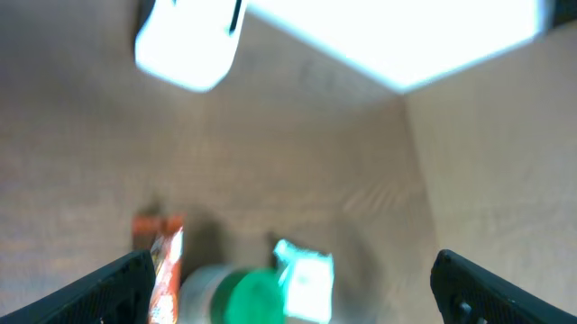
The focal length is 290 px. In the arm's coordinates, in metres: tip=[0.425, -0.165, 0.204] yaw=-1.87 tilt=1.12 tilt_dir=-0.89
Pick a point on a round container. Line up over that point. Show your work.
Round container: pixel (227, 296)
Spot straight below the gripper: (81, 273)
Error right in the picture ≈ 0.079 m
Error up in the picture ≈ -0.015 m
Picture right, in the arm's axes = (cos(yaw), sin(yaw)) = (cos(-1.87), sin(-1.87)) = (-0.295, -0.956)
Picture up, in the arm's axes = (-sin(yaw), cos(yaw)) = (0.956, -0.295)
Move = error right · picture right + error up · picture up = 0.079 · (-0.295, -0.956) + (-0.015) · (0.956, -0.295) = (-0.038, -0.071) m
Target = tip + move = (0.425, -0.165) + (-0.038, -0.071) = (0.387, -0.236) m
Distance to move = √((-0.038)² + (-0.071)²) = 0.081 m
Lined up to begin with (within 0.02 m)? 0.081 ≥ 0.02, so no
